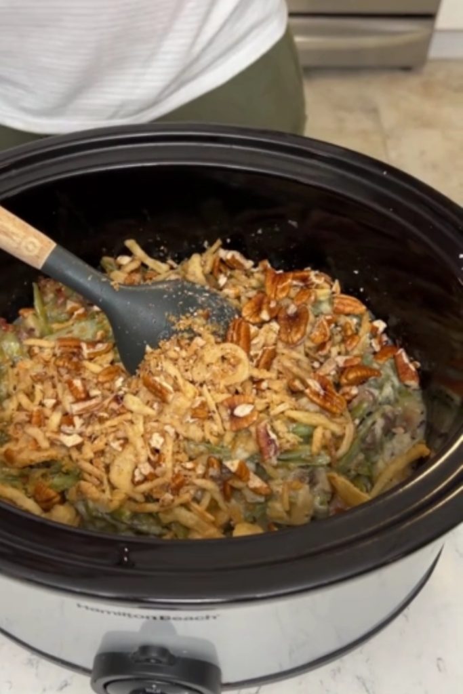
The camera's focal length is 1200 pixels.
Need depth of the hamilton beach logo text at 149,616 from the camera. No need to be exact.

Estimated at 0.61m.

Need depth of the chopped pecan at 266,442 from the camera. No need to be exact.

Estimated at 0.74m.

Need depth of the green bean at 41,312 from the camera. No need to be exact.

Estimated at 0.82m.

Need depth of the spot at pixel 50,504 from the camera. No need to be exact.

Estimated at 0.71m.

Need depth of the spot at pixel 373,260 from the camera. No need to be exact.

Estimated at 0.79m.

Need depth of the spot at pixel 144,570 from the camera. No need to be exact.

Estimated at 0.58m.

